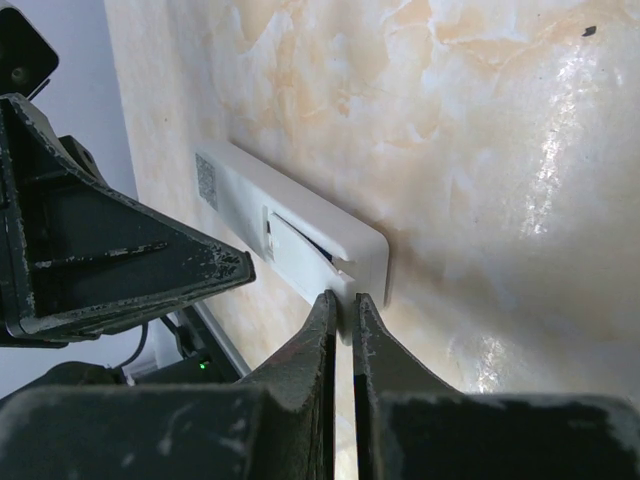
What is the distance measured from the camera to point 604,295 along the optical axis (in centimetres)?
9.2

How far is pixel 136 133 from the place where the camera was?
46.4 centimetres

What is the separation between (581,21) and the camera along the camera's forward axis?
3.29 inches

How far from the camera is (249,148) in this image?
23.6 cm

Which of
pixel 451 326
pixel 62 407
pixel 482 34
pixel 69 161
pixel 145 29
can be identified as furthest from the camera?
pixel 145 29

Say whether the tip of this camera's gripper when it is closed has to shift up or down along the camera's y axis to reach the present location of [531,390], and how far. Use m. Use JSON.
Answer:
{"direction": "down", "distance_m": 0.021}

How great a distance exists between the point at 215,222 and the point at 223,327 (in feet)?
0.327

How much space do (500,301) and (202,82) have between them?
0.226 m

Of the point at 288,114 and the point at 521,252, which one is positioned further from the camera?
the point at 288,114

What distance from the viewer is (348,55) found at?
149mm

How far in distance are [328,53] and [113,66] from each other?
0.451 m

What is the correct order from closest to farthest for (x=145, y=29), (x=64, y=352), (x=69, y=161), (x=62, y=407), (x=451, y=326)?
(x=62, y=407) → (x=451, y=326) → (x=69, y=161) → (x=145, y=29) → (x=64, y=352)

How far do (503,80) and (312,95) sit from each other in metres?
0.088

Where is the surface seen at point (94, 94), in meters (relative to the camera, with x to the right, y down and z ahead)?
(-0.258, -0.168, 0.522)

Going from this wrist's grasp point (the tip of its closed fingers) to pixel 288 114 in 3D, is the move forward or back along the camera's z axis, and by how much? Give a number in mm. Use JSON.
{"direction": "forward", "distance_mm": 44}

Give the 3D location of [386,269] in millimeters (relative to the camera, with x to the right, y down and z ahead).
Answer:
(24, 10, 152)

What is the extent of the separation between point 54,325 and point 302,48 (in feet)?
0.459

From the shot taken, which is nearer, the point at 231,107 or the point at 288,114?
the point at 288,114

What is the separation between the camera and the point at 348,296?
140 mm

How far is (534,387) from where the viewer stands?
0.114m

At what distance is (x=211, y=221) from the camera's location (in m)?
0.325

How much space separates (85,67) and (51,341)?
0.413 meters

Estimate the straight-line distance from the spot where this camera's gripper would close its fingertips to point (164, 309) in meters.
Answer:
0.092

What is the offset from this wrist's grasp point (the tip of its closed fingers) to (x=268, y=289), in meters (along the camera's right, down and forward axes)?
(-0.040, 0.008, 0.113)

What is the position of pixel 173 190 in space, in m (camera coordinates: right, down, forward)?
(-0.127, -0.043, 0.393)

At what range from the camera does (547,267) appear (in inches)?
4.05

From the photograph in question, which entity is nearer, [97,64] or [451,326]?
[451,326]
